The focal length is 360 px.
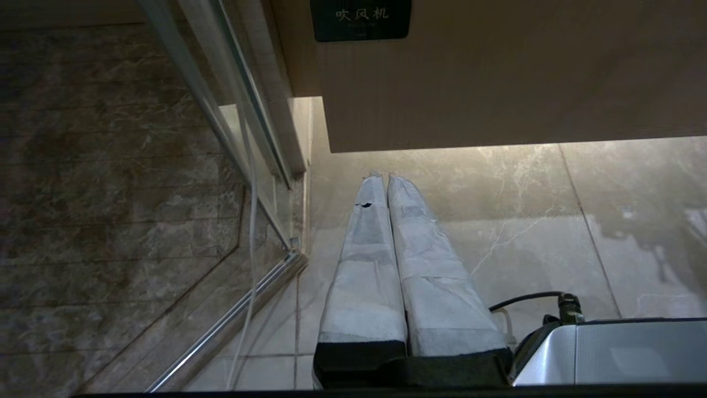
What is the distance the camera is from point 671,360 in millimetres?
404

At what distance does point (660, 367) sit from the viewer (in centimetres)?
40.1

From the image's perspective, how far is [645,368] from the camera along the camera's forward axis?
40.1cm

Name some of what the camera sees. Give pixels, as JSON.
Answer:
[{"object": "drawer", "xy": [497, 72]}]

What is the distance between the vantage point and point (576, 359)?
0.400 m
